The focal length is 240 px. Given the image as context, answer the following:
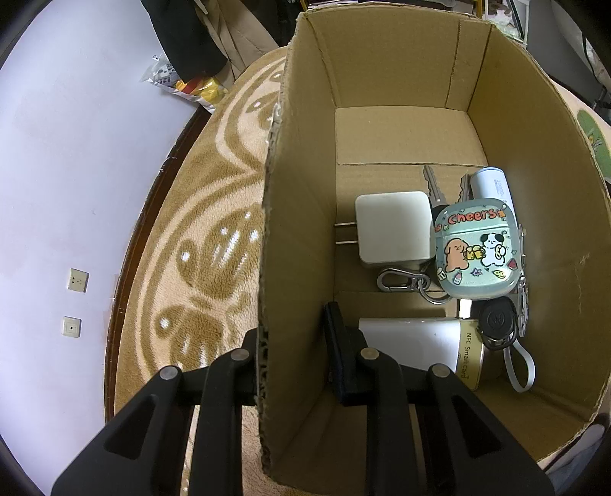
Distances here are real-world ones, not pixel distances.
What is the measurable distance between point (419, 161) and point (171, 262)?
0.865 ft

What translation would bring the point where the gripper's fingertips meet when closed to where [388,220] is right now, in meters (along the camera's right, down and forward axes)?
(0.054, -0.053, 0.009)

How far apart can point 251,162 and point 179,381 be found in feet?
0.726

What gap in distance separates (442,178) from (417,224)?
0.193 ft

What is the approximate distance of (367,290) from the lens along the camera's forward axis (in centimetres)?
15.5

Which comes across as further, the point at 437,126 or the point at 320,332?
the point at 437,126

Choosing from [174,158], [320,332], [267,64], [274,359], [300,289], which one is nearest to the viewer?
[274,359]

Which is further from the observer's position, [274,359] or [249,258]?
[249,258]

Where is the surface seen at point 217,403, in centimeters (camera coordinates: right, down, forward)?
(-2.4, 4.4, 5.3)

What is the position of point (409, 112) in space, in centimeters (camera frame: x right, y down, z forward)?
(10.0, -12.7, 17.6)

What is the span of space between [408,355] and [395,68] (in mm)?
208

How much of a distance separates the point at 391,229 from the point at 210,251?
0.544 feet

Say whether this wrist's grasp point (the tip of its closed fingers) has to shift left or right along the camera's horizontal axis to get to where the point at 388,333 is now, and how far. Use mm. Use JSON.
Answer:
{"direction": "right", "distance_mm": 49}

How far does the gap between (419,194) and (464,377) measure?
5.07 inches

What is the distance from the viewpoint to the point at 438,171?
0.515ft

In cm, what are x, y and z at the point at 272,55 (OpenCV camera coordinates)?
(-5.5, -36.3, 32.9)

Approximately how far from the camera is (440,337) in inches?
4.29

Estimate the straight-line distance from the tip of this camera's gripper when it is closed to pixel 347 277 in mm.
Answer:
46

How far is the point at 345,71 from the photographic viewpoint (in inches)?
5.88

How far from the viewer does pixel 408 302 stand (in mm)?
145

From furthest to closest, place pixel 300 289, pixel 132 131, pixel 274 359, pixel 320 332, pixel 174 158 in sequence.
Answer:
pixel 174 158, pixel 132 131, pixel 320 332, pixel 300 289, pixel 274 359

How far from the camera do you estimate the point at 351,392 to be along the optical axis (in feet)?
0.209

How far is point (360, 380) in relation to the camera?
0.225ft

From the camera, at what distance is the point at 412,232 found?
13.4cm

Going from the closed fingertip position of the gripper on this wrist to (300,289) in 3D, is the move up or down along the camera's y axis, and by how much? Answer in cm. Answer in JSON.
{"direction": "up", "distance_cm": 1.9}

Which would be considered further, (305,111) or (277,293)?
(305,111)

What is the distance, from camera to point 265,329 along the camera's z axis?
62mm
